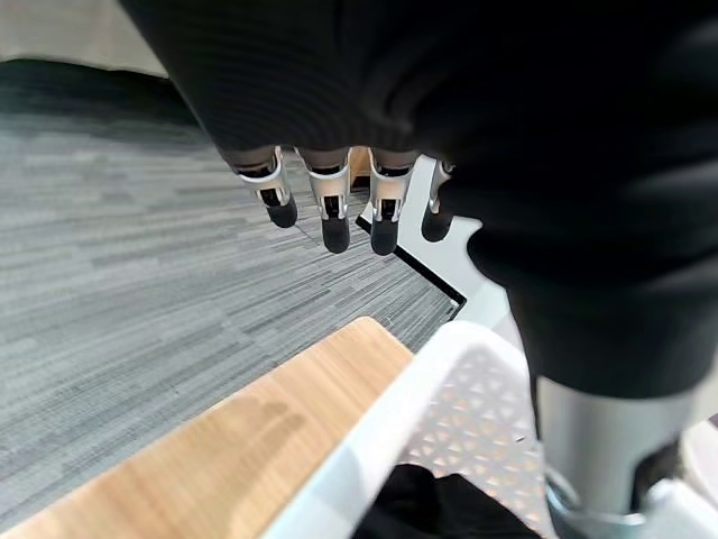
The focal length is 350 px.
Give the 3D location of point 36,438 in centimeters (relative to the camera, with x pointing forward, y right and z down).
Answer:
(54.8, -51.6, 23.2)

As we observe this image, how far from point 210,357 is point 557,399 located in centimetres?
83.2

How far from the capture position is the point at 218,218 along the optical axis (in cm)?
113.7

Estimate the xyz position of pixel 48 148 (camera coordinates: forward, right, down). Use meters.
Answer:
(0.974, -0.880, -0.392)

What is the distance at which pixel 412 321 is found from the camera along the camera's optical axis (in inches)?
50.47

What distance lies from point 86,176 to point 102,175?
0.134ft

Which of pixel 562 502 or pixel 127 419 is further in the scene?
pixel 127 419

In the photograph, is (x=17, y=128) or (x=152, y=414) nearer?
(x=152, y=414)

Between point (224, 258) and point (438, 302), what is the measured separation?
0.855 metres

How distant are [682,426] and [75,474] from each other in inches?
29.35

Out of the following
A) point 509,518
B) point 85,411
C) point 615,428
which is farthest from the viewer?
point 85,411

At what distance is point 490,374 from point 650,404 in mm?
168

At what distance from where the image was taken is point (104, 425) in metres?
0.607

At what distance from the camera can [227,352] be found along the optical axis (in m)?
0.822

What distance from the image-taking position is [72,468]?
0.546 m

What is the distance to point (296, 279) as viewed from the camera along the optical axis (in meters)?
1.128

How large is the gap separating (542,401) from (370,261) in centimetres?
137.6

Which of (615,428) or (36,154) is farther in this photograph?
(36,154)

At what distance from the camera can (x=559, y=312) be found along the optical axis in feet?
0.180

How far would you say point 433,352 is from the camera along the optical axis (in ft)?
0.597

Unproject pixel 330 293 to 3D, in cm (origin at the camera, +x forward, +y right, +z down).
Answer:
(116.3, -11.9, 1.2)

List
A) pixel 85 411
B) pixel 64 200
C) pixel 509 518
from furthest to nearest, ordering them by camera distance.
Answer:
pixel 64 200 → pixel 85 411 → pixel 509 518

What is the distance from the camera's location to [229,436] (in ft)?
0.771
